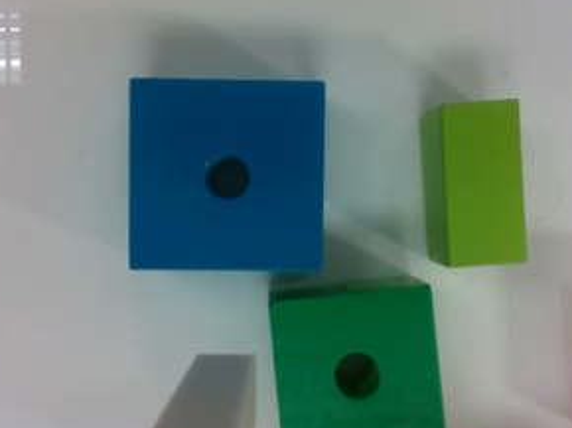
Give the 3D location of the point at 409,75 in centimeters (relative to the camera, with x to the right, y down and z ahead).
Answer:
(5.0, -5.6, 24.6)

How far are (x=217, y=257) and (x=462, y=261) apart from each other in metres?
0.089

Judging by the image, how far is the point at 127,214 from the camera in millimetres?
246

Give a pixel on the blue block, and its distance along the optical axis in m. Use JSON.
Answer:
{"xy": [227, 188], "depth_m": 0.233}

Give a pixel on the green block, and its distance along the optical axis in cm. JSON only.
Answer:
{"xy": [359, 363], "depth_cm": 24.8}

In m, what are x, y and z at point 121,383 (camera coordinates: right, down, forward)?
(-0.067, 0.069, 0.248)

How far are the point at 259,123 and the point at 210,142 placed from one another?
0.063ft

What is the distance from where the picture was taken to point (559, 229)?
24.9cm

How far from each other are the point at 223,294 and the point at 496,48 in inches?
5.87

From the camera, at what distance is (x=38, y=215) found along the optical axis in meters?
0.245

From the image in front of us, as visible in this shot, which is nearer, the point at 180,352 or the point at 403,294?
the point at 403,294

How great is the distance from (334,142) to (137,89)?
0.264 feet

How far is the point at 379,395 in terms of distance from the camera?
0.221m

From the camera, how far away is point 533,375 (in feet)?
0.825

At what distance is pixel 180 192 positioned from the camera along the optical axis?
217 millimetres

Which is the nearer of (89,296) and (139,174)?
(139,174)

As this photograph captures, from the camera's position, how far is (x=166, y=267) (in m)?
0.218

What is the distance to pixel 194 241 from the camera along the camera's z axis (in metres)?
0.218
